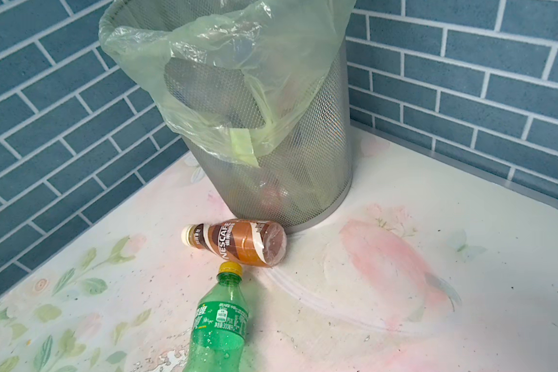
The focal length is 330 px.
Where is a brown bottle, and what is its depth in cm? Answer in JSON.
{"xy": [236, 245], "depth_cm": 43.4}
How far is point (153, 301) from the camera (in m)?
0.47
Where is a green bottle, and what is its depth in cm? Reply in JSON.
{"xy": [217, 348], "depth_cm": 35.6}
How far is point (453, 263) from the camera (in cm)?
41.5
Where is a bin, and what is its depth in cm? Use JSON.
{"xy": [312, 147], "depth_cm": 39.7}
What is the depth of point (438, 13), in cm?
41.3
